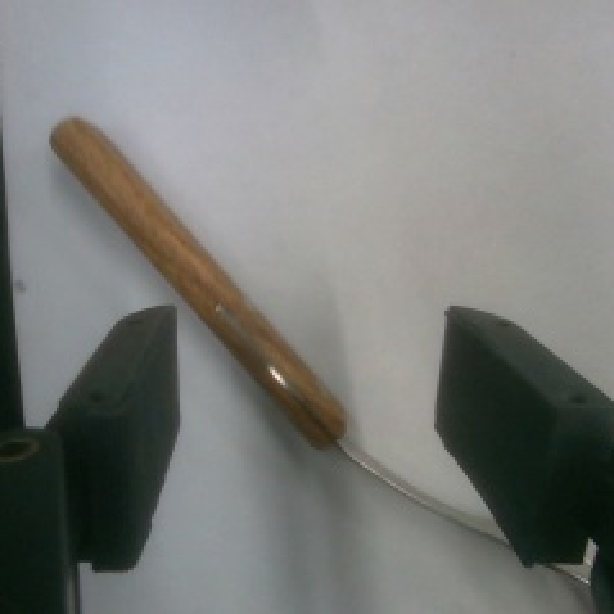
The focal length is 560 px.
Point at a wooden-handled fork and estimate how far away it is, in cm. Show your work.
Location: (196, 276)
Endpoints: (61, 122), (338, 437)
Size in the image = sqrt((338 - 61)**2 + (437 - 122)**2) = 419 px
Real size ~ 10.1 cm
Distance from the camera = focal length * real size / size in the image = 560 * 10.1 / 419 = 13.5 cm
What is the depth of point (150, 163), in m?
0.147
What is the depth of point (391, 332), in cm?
14.5
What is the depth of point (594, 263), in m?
0.152
